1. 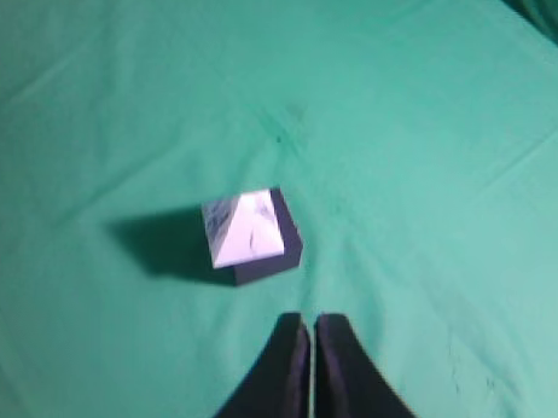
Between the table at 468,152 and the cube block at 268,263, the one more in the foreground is the cube block.
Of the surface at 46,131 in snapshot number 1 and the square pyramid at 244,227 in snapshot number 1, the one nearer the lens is the square pyramid at 244,227 in snapshot number 1.
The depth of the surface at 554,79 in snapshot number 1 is 686 millimeters.
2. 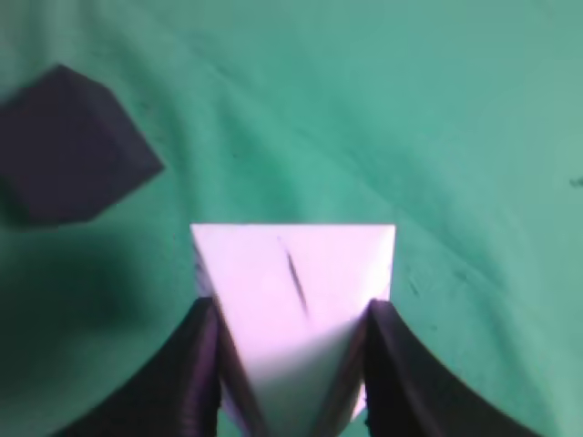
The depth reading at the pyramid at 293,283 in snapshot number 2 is 109 millimeters.
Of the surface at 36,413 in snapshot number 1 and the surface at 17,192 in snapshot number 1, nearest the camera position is the surface at 36,413 in snapshot number 1.
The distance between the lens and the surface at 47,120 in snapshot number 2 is 248 millimeters.
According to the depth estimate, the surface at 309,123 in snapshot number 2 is 283 millimeters from the camera.
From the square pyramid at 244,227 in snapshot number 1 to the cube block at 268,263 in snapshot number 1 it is 54 millimeters.
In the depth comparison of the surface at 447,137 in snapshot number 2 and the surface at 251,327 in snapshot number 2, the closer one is the surface at 251,327 in snapshot number 2.
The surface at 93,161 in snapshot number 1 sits 598 millimeters from the camera.
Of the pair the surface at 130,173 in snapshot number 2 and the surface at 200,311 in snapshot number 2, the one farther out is the surface at 130,173 in snapshot number 2.
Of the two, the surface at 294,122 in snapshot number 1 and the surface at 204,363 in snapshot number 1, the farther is the surface at 294,122 in snapshot number 1.
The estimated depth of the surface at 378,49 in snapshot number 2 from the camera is 280 millimeters.
